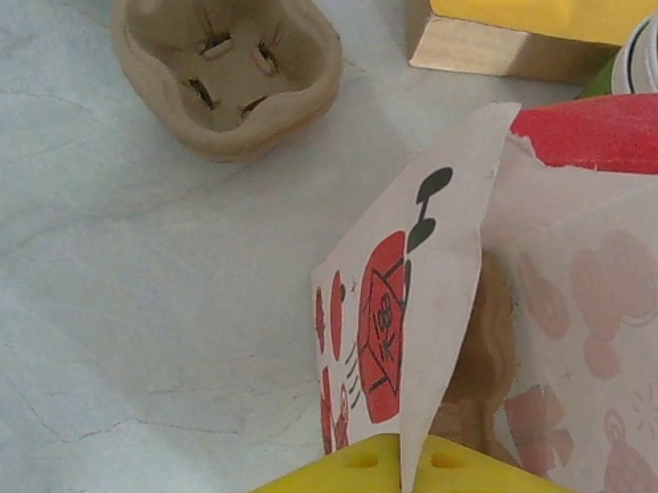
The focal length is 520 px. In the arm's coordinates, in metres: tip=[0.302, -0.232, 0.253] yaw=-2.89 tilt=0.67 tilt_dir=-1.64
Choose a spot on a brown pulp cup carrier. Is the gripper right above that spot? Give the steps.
Brown pulp cup carrier: at (226, 47)
Spot straight below the gripper: (306, 391)
Offset right in the picture ≈ -0.055 m
Offset up in the picture ≈ 0.203 m
Picture right, in the arm's axes = (cos(yaw), sin(yaw)) = (cos(-2.89), sin(-2.89)) = (-0.969, -0.249)
Picture up, in the arm's axes = (-sin(yaw), cos(yaw)) = (0.249, -0.969)
Move = offset right * picture right + offset up * picture up = -0.055 * (-0.969, -0.249) + 0.203 * (0.249, -0.969) = (0.104, -0.183) m
Goal = tip + move = (0.302, -0.232) + (0.104, -0.183) = (0.406, -0.415) m
Length of the move = sqrt(0.104^2 + (-0.183)^2) = 0.210 m
Lined up (within 0.02 m)? 0.210 >= 0.02, so no
